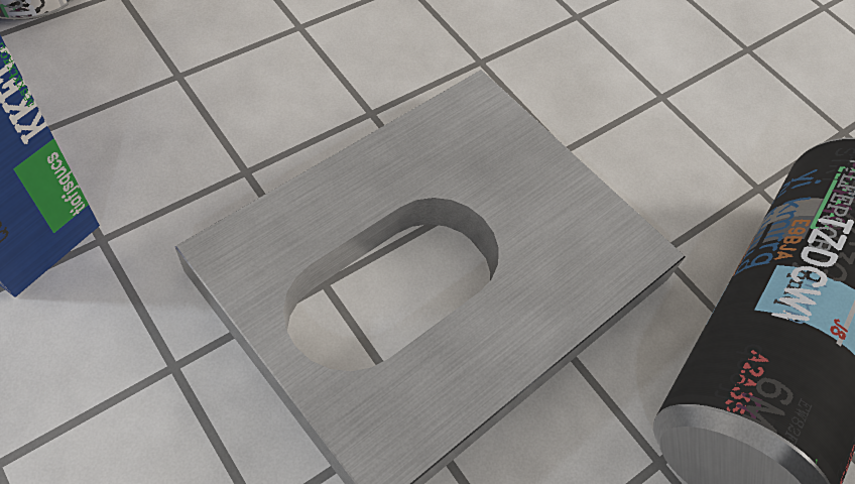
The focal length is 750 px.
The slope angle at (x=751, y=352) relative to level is 35 degrees.
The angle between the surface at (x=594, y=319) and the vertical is 90 degrees.
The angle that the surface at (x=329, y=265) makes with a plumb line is 0 degrees.
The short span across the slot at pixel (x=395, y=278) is 1.7 inches.
